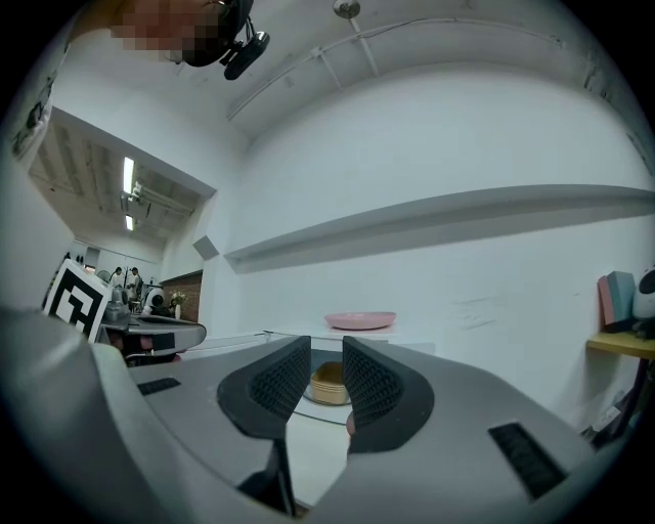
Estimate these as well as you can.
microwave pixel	not in view
can see the pink plate	Y
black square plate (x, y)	not in the image
